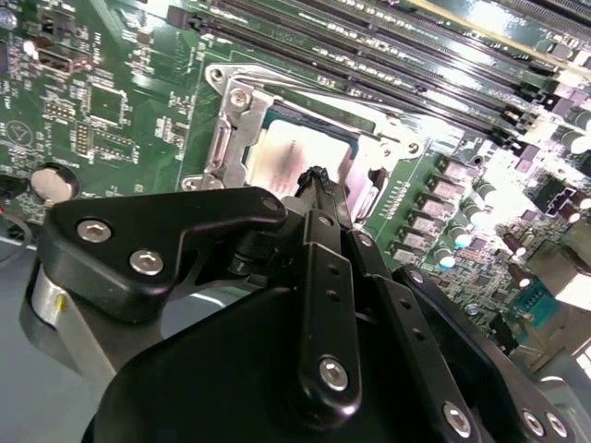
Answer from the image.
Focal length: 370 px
Operator: How far apart, point to point, are the point at (557, 238) and the point at (138, 172)? I need it in centimetres.
Robot: 22.1 centimetres.
Operator: How far apart, point to point, are the point at (35, 179) and the point at (62, 250)? I need it in centimetres.
Robot: 14.3 centimetres.
Operator: How far apart, point to point, are the point at (135, 227) and the point at (443, 144)? I need it in centimetres.
Robot: 14.2 centimetres.
Operator: Is the point at (557, 238) less than 8 centimetres away from where the picture was taken? (yes/no)
Robot: No.
Operator: How far back from the lens is the point at (443, 144)? I need it in centimetres.
Robot: 17.0 centimetres.
